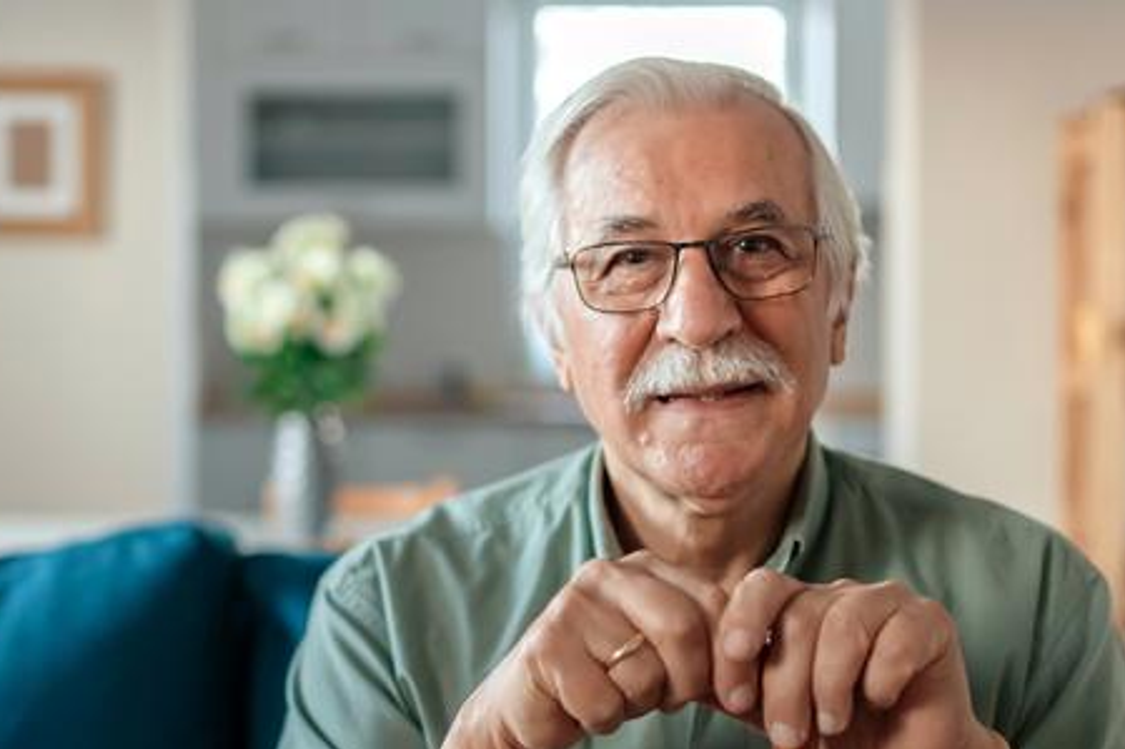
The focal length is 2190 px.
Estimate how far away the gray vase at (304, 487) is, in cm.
421.1
